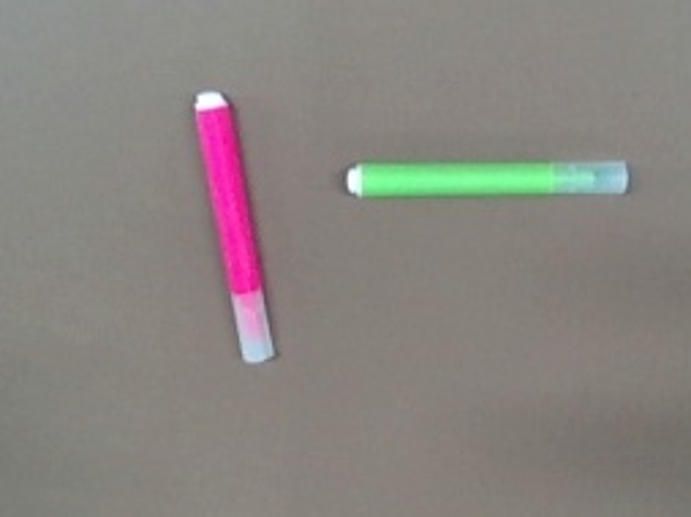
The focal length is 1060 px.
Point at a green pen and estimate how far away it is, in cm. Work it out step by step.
Pixel: (374, 178)
Opposite edges: (346, 181), (626, 178)
Span in the image = sqrt((626 - 346)^2 + (181 - 178)^2) = 280 px
Real span: about 13.5 cm
Depth = focal length * real span / span in the image = 1060 * 13.5 / 280 = 51.1 cm
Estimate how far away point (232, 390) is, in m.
0.539
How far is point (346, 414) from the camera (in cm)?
54.1
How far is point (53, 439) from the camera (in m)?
0.548
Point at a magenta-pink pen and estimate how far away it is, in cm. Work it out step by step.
Pixel: (216, 129)
Opposite edges: (209, 94), (261, 361)
Span in the image = sqrt((261 - 209)^2 + (361 - 94)^2) = 272 px
Real span: about 13.3 cm
Depth = focal length * real span / span in the image = 1060 * 13.3 / 272 = 51.8 cm
